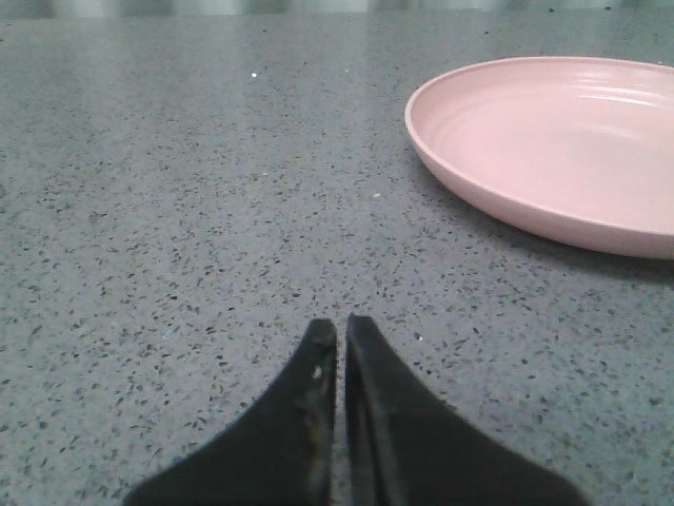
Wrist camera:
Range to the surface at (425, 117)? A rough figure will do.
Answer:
30 cm
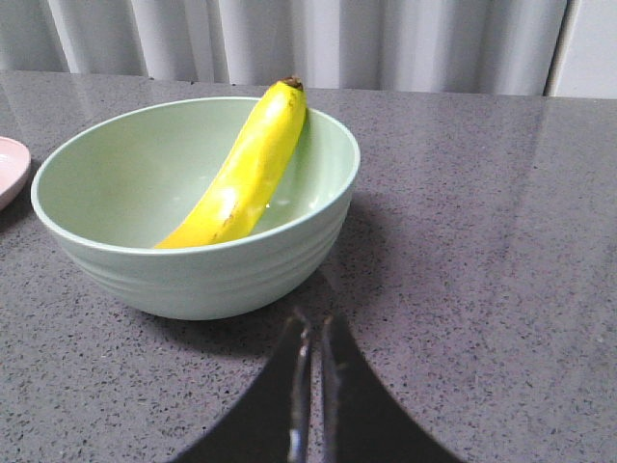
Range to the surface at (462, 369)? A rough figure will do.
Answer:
27 cm
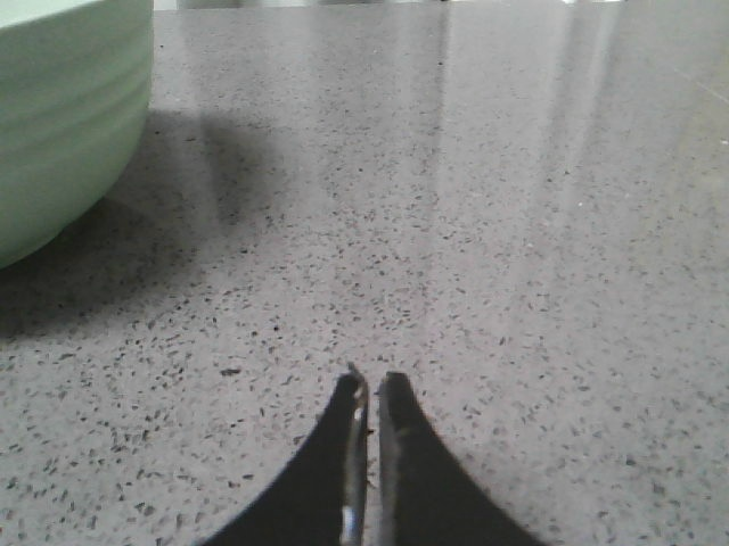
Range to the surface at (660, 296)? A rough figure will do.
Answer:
21 cm
